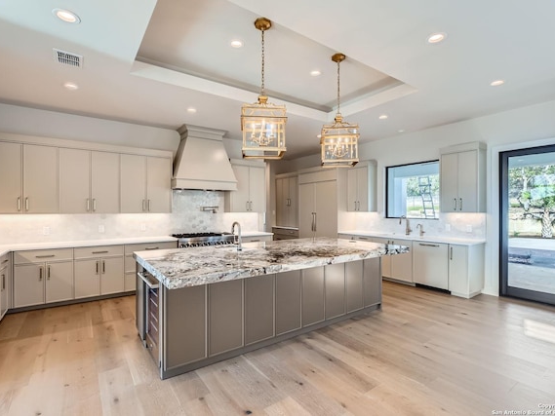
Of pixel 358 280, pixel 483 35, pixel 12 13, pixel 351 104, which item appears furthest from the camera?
pixel 351 104

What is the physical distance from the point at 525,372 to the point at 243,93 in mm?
4156

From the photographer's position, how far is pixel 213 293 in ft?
8.62

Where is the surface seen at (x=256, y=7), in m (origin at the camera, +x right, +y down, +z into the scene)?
(-0.16, -1.48, 2.17)

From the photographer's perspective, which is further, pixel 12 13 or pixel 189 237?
pixel 189 237

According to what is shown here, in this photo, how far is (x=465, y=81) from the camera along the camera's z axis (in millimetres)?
3501

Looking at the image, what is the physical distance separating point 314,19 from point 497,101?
3380mm

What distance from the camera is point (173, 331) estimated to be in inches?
95.3

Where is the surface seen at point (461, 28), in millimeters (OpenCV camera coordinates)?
(1519, -1482, 2473)

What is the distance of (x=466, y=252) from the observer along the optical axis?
464 centimetres

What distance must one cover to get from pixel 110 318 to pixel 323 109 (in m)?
4.38

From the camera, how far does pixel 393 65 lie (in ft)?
10.2

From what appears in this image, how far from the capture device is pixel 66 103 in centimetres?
405

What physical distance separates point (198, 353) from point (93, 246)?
2.72m

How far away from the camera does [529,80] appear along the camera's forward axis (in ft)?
11.4

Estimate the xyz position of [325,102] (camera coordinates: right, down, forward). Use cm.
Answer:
(76, -168, 473)

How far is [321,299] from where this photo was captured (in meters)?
3.42

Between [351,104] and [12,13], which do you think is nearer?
[12,13]

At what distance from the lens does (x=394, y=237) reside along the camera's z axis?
18.3 feet

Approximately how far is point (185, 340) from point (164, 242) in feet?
8.65

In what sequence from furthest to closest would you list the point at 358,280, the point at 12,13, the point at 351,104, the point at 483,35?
the point at 351,104 > the point at 358,280 > the point at 483,35 > the point at 12,13

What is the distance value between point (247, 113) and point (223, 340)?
2.13 meters
